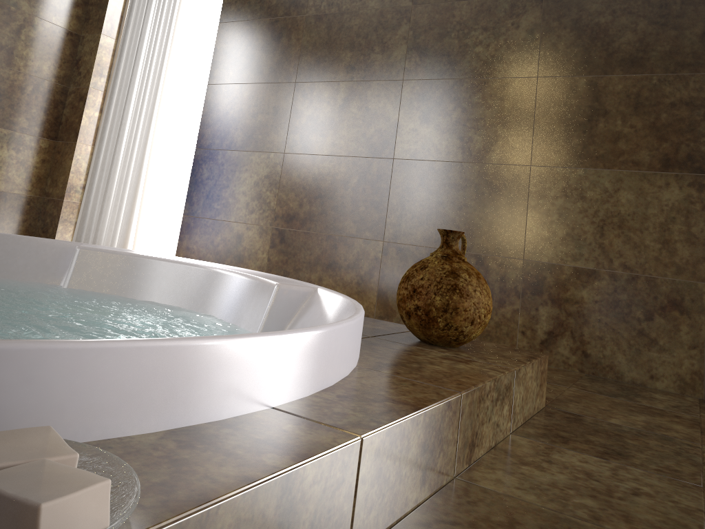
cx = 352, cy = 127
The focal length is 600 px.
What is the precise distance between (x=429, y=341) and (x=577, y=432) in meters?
0.35

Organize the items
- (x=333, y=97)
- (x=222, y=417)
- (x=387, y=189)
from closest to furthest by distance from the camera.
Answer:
(x=222, y=417)
(x=387, y=189)
(x=333, y=97)

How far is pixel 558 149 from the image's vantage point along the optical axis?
2260mm

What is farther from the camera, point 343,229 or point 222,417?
point 343,229

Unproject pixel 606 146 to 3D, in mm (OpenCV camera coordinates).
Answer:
(931, 69, 2177)

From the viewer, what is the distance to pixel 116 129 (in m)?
3.44

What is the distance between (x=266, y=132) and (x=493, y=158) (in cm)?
116

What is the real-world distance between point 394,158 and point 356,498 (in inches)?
77.5

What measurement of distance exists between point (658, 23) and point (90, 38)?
3.29 m

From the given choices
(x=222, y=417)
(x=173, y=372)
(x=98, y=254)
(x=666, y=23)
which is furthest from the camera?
(x=666, y=23)

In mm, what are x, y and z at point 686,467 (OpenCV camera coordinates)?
(633, 643, 1127)

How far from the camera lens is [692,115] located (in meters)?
2.06

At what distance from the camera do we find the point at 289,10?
3.08 m

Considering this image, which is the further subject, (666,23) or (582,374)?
(666,23)

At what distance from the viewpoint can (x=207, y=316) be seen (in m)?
1.68

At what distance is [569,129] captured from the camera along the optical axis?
2.26 metres

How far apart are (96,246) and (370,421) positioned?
1520 millimetres

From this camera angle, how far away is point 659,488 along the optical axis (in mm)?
989

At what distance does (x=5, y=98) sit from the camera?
3.49 m

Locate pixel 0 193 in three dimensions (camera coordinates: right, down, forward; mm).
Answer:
(-2059, 388, 3480)

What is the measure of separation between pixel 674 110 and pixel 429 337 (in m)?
1.32

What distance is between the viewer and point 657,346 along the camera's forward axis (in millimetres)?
1956
